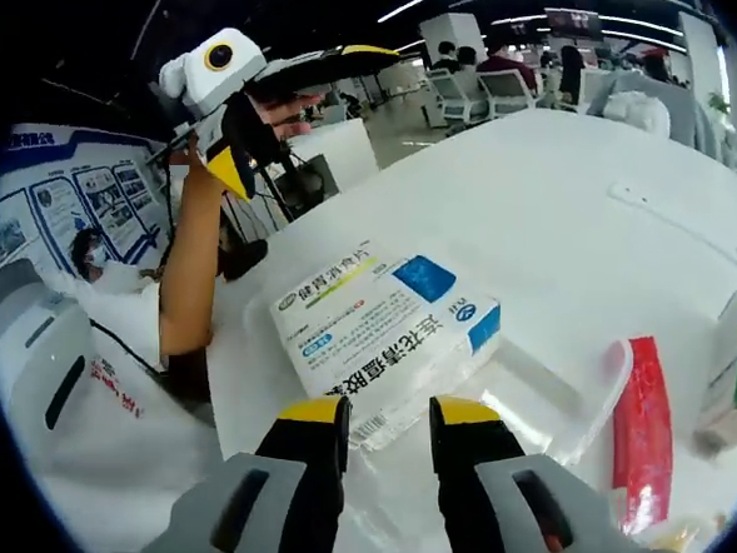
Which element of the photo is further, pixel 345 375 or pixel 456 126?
pixel 456 126

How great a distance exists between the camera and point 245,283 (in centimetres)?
40.8

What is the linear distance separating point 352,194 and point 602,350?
49.0 cm

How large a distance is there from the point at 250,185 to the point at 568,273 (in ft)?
0.90

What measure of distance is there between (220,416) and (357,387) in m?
0.20

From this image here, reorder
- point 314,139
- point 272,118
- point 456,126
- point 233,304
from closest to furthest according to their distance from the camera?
1. point 272,118
2. point 233,304
3. point 314,139
4. point 456,126

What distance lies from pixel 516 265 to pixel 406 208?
207 millimetres

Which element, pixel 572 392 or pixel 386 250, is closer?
pixel 572 392

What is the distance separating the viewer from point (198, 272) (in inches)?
10.97

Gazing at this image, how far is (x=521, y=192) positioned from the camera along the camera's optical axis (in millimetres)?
330

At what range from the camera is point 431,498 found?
0.12m

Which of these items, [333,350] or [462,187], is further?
[462,187]

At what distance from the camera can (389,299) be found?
178 mm

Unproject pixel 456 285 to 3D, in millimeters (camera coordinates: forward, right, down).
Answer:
(164, 56, 6)

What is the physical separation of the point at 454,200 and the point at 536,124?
1.681 feet

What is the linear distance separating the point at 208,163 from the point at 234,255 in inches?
13.60

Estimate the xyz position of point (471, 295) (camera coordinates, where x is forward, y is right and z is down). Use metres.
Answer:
(0.154, 0.063, 0.012)

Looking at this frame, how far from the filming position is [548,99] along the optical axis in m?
1.53

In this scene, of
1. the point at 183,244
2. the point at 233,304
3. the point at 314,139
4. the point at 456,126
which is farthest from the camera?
the point at 456,126

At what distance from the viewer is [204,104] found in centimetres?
15.4

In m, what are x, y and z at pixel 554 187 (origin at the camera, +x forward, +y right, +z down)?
(0.312, 0.278, -0.137)

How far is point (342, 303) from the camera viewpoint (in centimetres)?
19.4

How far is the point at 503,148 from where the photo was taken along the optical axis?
0.48 meters
